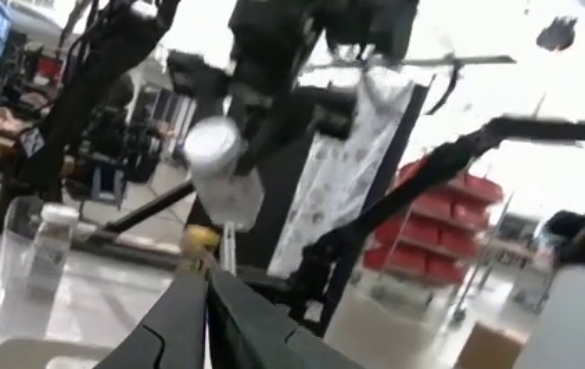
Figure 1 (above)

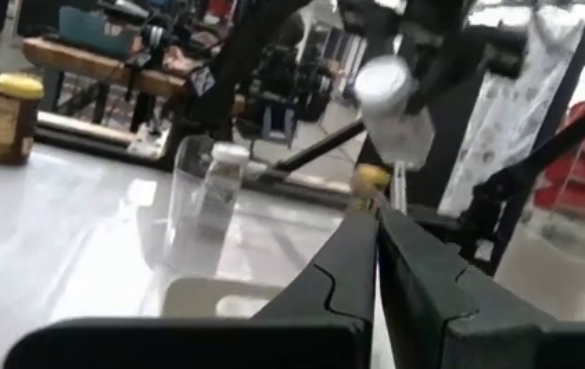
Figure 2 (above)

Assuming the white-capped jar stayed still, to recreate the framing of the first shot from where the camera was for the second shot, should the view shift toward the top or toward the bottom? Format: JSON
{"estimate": "toward the top"}
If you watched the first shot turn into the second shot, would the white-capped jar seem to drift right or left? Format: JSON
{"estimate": "right"}
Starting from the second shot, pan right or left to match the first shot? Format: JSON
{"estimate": "right"}
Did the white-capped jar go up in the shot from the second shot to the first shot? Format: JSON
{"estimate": "no"}
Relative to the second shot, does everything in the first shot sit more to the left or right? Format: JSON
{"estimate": "left"}
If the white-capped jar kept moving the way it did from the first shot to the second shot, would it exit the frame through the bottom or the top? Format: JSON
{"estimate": "the top"}
